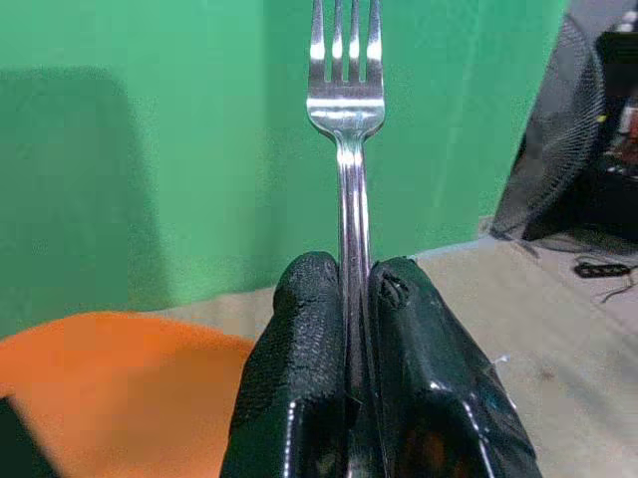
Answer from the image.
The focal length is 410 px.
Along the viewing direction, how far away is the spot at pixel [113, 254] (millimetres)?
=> 277
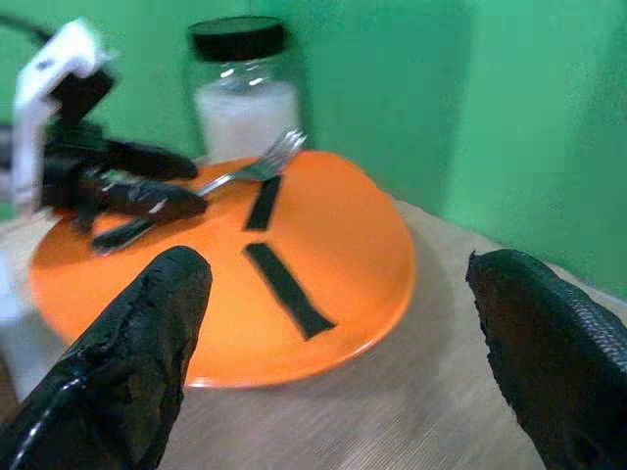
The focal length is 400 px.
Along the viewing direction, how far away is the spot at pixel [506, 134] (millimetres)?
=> 290
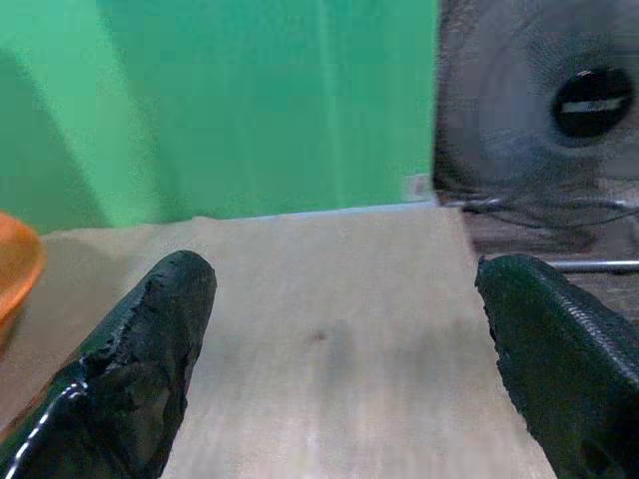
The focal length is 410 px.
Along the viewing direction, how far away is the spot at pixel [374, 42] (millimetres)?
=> 301
